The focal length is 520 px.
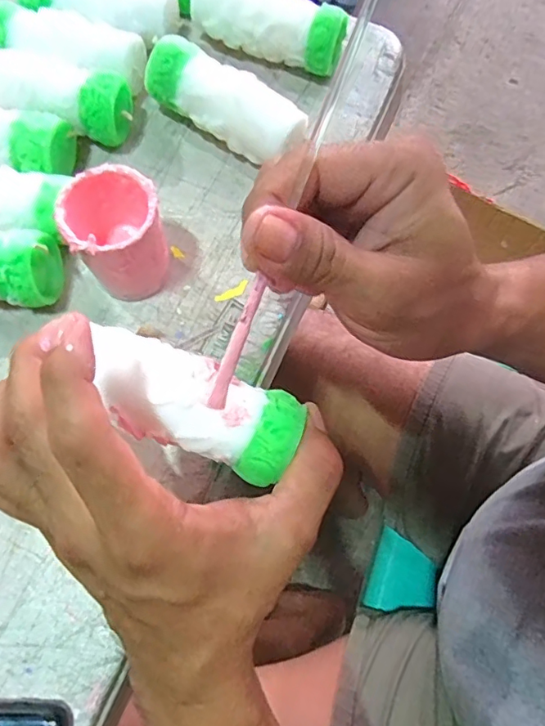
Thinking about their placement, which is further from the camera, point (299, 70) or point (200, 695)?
point (299, 70)

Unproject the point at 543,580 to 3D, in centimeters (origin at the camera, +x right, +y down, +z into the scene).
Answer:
(15.7, 12.6, 30.5)

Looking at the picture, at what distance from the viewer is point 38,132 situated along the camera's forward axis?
0.298m

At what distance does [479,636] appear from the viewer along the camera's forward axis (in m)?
0.336

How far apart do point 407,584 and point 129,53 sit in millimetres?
551

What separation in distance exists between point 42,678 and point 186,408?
0.151 m

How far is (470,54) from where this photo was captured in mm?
1414

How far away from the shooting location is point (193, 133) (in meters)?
0.348

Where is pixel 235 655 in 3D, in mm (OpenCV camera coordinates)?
(-15, 120, 215)

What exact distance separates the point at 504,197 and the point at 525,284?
1.137 m

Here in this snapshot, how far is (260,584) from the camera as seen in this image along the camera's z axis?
0.689 feet

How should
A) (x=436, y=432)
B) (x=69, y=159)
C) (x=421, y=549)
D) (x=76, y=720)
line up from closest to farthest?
(x=76, y=720) < (x=69, y=159) < (x=436, y=432) < (x=421, y=549)

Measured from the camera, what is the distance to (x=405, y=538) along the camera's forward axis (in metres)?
0.569

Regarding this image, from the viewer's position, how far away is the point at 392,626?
503 mm

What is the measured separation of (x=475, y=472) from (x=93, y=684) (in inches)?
14.61

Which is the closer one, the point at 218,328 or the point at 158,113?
the point at 218,328

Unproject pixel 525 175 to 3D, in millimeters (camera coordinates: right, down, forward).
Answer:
(622, -462, 1267)

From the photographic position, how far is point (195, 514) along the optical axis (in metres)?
0.196

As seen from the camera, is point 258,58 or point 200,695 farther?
point 258,58

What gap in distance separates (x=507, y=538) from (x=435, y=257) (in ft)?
0.782

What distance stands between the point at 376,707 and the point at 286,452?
33.6 centimetres

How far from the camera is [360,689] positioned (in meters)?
0.455

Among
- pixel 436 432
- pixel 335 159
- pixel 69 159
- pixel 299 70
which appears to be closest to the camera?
pixel 335 159
